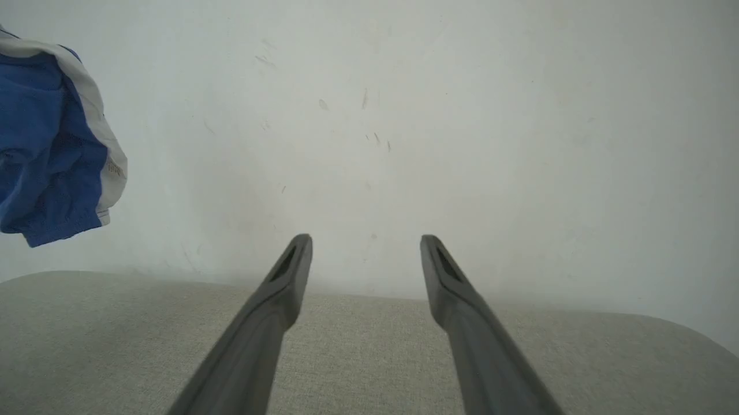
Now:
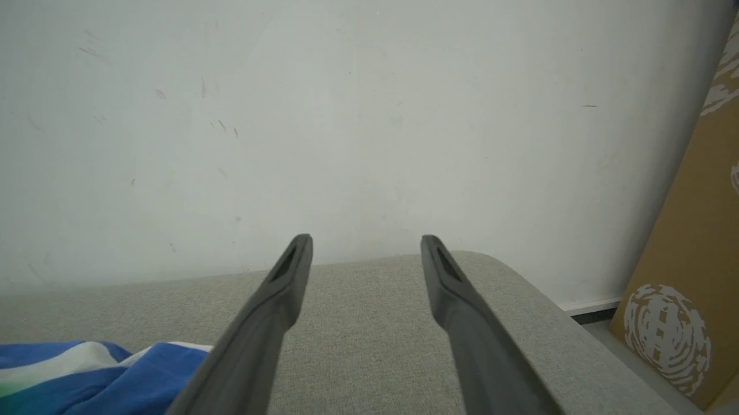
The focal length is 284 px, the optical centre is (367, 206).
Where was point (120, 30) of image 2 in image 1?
[295, 38]
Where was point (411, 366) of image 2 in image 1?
out of view
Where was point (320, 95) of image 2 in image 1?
[491, 108]
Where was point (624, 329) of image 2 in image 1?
out of view
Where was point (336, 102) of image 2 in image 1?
[509, 117]
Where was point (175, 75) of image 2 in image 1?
[339, 84]
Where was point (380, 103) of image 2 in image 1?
[566, 119]
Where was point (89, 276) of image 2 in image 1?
[230, 270]
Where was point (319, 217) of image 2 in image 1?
[461, 247]
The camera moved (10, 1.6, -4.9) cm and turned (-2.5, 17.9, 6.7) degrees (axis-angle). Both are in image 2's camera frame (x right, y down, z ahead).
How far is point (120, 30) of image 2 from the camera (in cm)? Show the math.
Match in image 1: (295, 38)
Lens distortion: too large to triangulate
Depth: about 36.9 cm
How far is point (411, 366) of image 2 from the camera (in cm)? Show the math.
Match in image 1: out of view, so can't triangulate
Depth: about 26.2 cm
